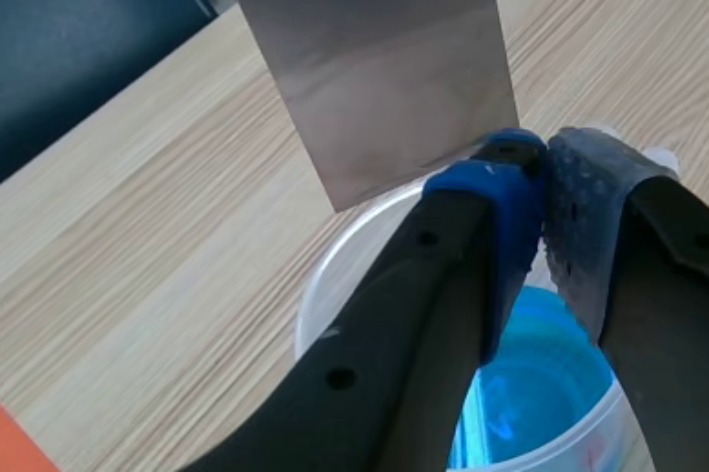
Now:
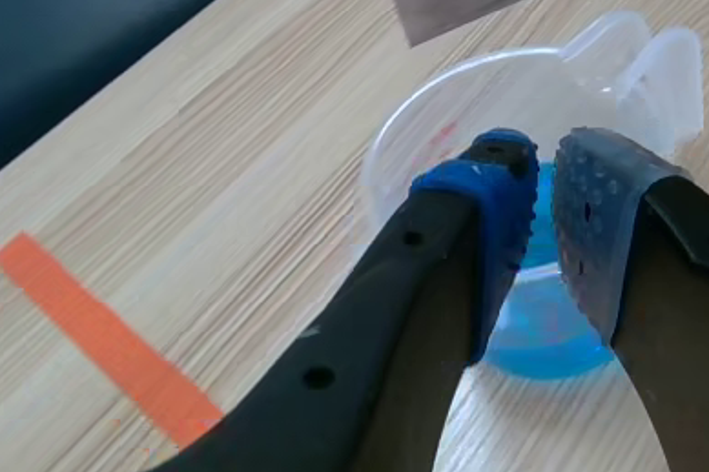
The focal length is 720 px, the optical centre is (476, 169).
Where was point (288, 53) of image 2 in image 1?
[236, 126]
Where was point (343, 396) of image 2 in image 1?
on the gripper
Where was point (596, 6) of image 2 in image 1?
[566, 85]
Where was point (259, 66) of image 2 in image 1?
[204, 139]
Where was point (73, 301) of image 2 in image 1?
out of view
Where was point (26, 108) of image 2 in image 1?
out of view
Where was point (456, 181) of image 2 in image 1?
on the gripper
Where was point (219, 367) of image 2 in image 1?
out of view
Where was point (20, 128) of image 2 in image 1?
out of view
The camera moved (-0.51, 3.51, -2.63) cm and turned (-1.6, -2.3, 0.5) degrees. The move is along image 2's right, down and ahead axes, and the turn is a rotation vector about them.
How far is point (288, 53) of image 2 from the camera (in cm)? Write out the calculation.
Match in image 1: (236, 126)
Lens distortion: small
Without the rotation = (236, 126) rotated by (1.6, 2.3, -0.5) degrees = (267, 108)
Shift in y = 108 - 53 = 55 px
Pixels from centre = 108 - 169 = -61 px
Depth = (focal length * move down - pixels from centre * move ahead) / shift = (720 * 3.51 - (-61) * (-2.63)) / 55 = (2527.2 - 160.43) / 55 = 2366.77 / 55 = 43.0 cm
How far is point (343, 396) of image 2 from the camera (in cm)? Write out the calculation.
Match in image 1: it moves with the camera, so can't triangulate
Estimated depth ~ 6.6 cm
